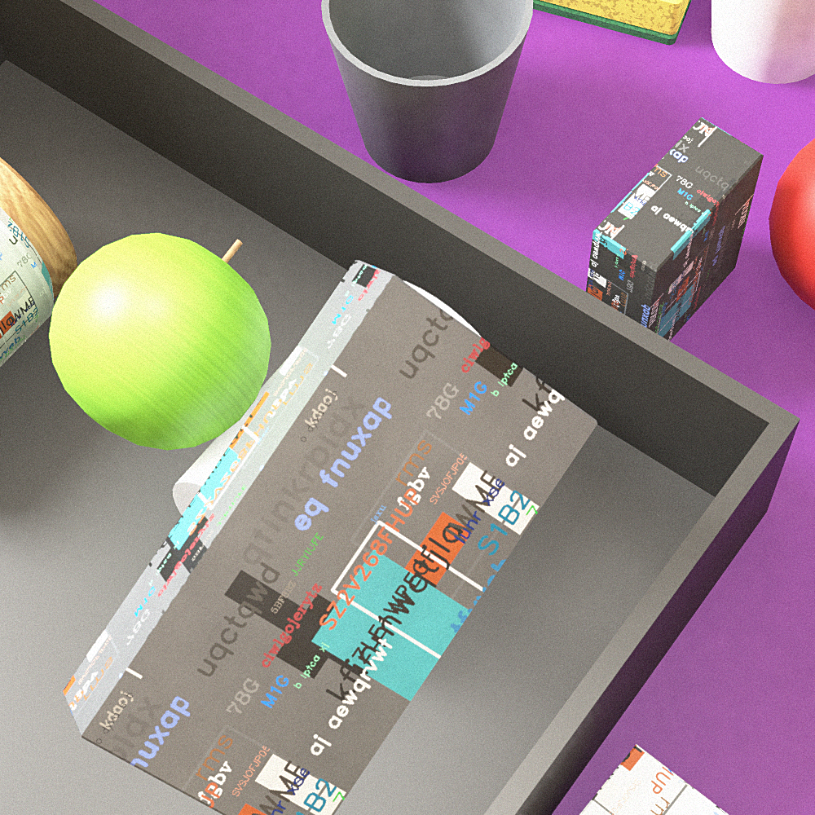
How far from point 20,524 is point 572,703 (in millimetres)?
238

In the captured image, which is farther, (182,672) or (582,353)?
(582,353)

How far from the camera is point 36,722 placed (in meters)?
0.648

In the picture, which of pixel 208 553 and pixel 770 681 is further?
pixel 770 681

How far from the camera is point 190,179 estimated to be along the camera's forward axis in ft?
2.513

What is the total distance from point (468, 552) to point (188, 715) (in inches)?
3.95

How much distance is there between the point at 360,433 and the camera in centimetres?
54.0

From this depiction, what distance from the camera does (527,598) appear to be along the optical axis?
66.8 centimetres

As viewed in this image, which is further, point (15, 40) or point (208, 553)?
point (15, 40)

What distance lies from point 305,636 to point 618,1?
0.368m

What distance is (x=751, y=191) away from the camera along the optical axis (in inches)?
27.18

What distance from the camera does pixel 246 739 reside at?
54.8 cm

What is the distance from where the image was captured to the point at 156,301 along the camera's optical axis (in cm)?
59.4

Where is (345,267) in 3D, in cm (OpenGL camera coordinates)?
(-2.6, 5.8, -74.1)

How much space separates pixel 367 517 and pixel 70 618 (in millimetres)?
173

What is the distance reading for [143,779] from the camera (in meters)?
0.637

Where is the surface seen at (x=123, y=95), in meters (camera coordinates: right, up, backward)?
(-0.120, 0.132, -0.752)
